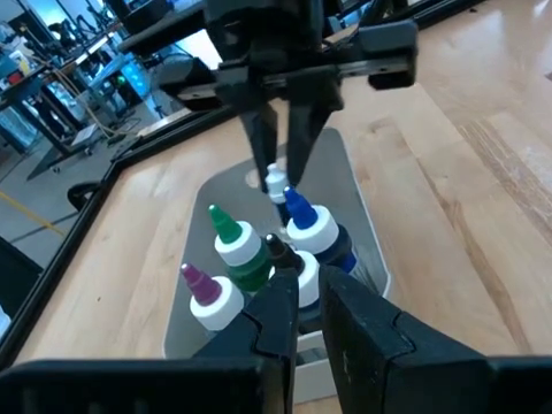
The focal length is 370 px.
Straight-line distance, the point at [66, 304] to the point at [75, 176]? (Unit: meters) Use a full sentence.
The direct distance between the point at [66, 304] and the point at [75, 176] works out to 3.770 m.

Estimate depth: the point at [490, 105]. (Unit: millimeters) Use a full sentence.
From where the picture was taken, the point at [490, 105] is about 366 mm away.

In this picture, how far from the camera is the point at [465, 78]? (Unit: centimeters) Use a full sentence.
The point at [465, 78] lies at roughly 41.9 cm from the camera.

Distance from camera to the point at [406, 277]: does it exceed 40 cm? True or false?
false

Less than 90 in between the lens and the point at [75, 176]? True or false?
false

